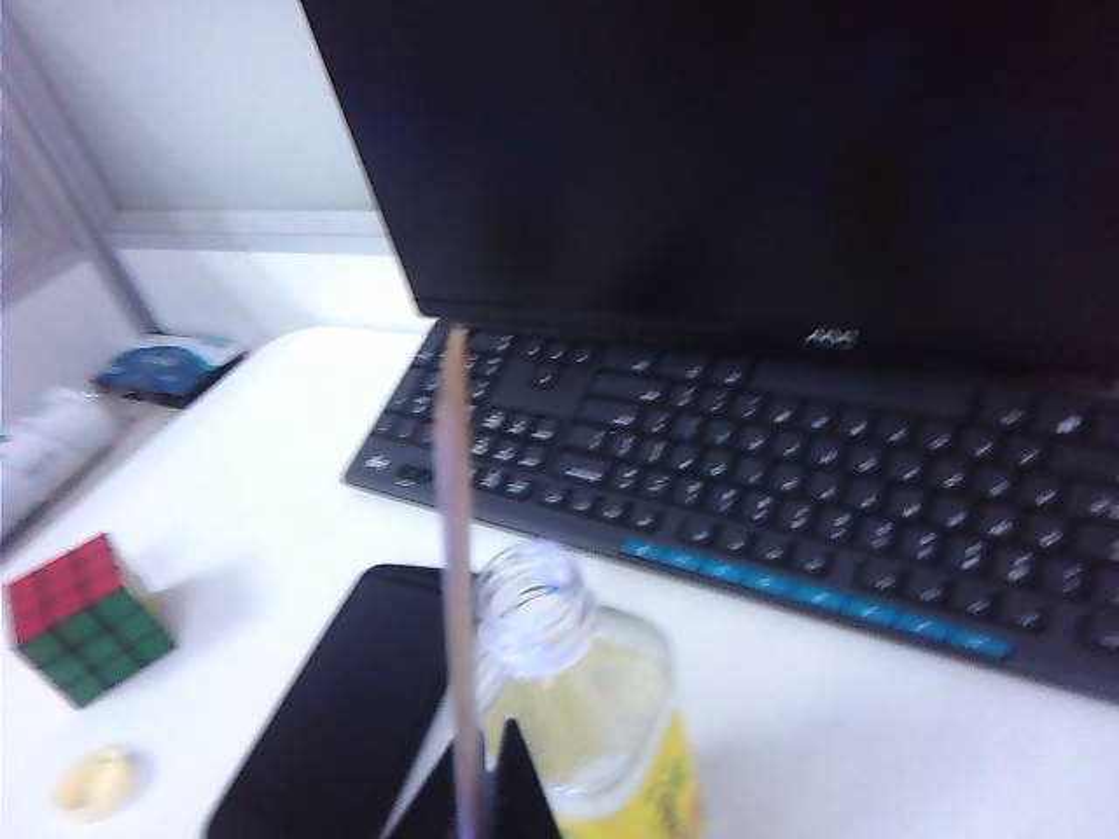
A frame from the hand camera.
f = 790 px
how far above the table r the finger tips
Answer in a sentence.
The tips are 24.7 cm up.
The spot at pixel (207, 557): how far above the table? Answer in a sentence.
Its height is 0.0 cm.
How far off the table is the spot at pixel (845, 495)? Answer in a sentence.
Its height is 3.4 cm.
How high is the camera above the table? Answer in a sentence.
It's 33.1 cm up.
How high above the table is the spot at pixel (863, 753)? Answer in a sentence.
Its height is 0.0 cm.
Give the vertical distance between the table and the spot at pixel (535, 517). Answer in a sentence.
It's 1.6 cm up.
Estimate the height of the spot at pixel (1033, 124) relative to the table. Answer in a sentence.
Its height is 19.7 cm.
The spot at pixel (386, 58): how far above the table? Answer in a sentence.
Its height is 24.2 cm.
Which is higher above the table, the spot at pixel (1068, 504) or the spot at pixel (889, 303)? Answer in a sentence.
The spot at pixel (889, 303) is higher.
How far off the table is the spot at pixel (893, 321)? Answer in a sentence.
Its height is 10.3 cm.
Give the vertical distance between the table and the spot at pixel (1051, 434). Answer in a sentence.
It's 5.1 cm up.
